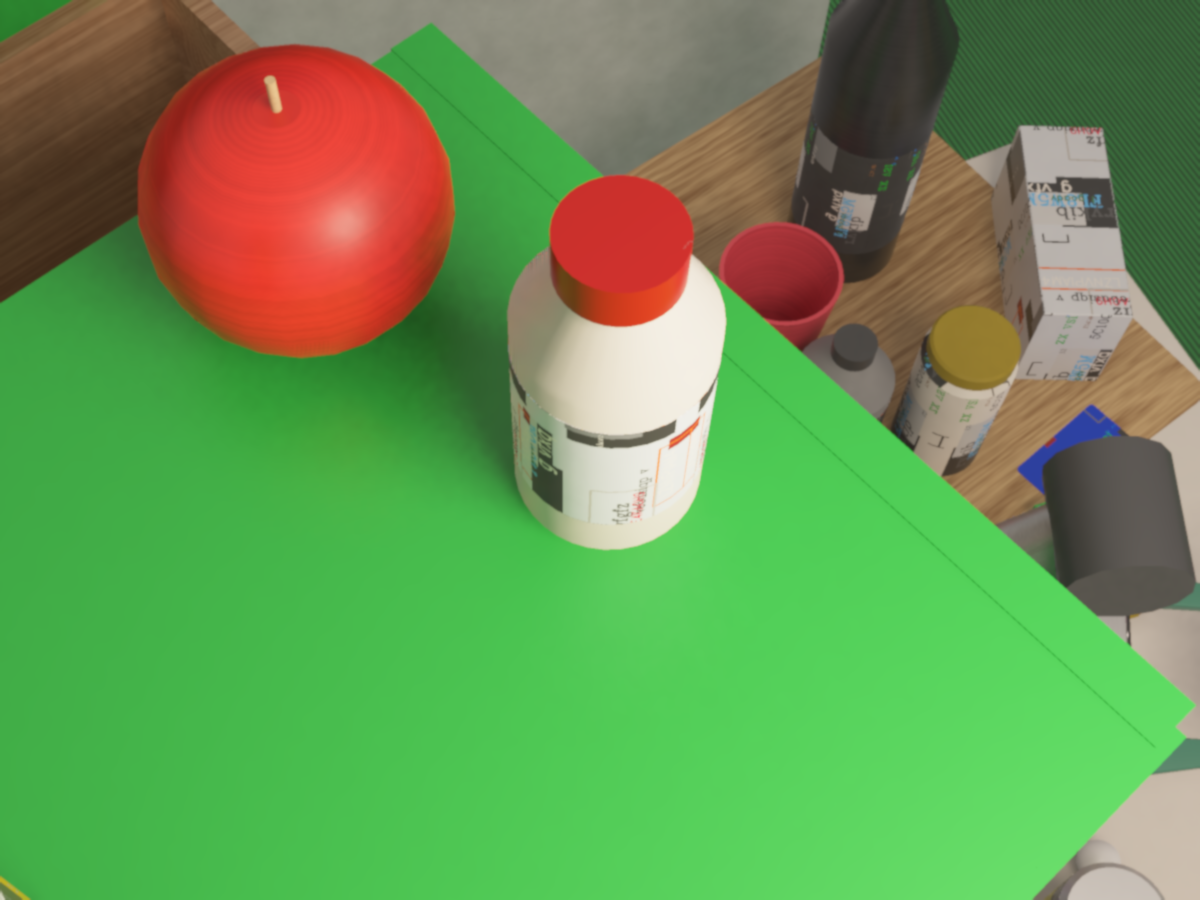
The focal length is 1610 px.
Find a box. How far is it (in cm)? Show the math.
Position in the image: (1060, 252)
Edges: (1046, 127), (1076, 379)
Apparent size = sqrt((1076 - 1046)^2 + (379 - 127)^2) = 254 px
Physical size ≈ 19.3 cm
Distance from the camera = focal length * physical size / apparent size = 1610 * 19.3 / 254 = 122.3 cm
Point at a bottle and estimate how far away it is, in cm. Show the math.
Position in the image: (613, 365)
Edges: (509, 362), (719, 362)
Apparent size = 719 - 509 = 210 px
Physical size ≈ 4.7 cm
Distance from the camera = focal length * physical size / apparent size = 1610 * 4.7 / 210 = 36.0 cm
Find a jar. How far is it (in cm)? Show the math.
Position in the image: (957, 387)
Edges: (913, 367), (998, 408)
Apparent size = sqrt((998 - 913)^2 + (408 - 367)^2) = 94 px
Physical size ≈ 6.4 cm
Distance from the camera = focal length * physical size / apparent size = 1610 * 6.4 / 94 = 109.6 cm
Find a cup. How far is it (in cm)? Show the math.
Position in the image: (784, 278)
Edges: (741, 232), (830, 312)
Apparent size = sqrt((830 - 741)^2 + (312 - 232)^2) = 120 px
Physical size ≈ 8.7 cm
Distance from the camera = focal length * physical size / apparent size = 1610 * 8.7 / 120 = 116.7 cm
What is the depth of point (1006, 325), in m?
1.08
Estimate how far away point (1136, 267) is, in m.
2.24
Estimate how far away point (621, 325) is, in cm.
33.9
